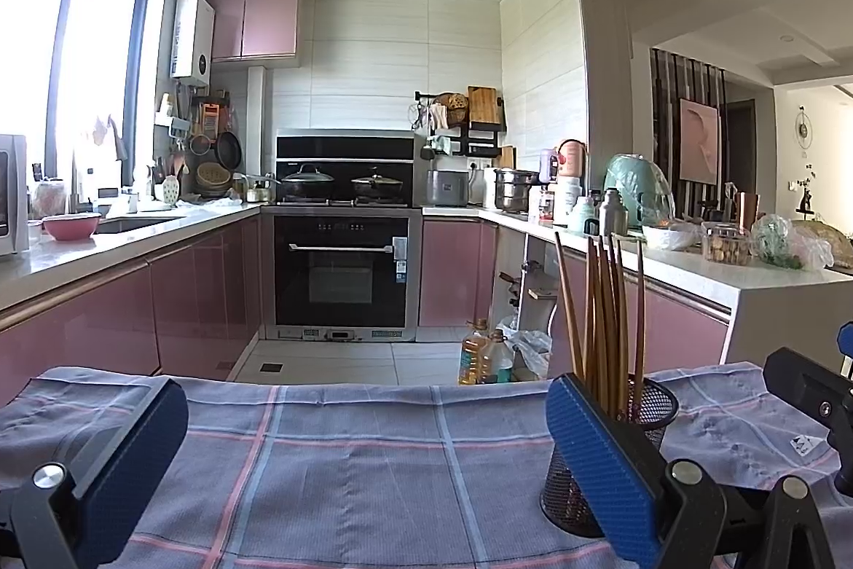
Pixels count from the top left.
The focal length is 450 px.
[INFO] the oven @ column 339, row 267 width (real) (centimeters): 86
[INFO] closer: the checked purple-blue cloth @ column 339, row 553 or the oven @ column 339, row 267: checked purple-blue cloth
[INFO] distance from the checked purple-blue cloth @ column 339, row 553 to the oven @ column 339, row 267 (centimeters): 228
